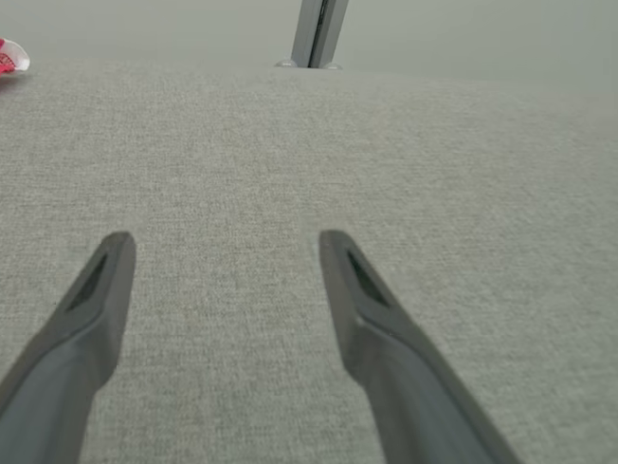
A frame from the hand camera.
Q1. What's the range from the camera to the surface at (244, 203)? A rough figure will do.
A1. around 20 cm

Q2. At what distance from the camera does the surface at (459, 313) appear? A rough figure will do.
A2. around 18 cm

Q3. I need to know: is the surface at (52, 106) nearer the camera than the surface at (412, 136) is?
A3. yes

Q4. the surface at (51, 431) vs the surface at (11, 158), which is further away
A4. the surface at (11, 158)

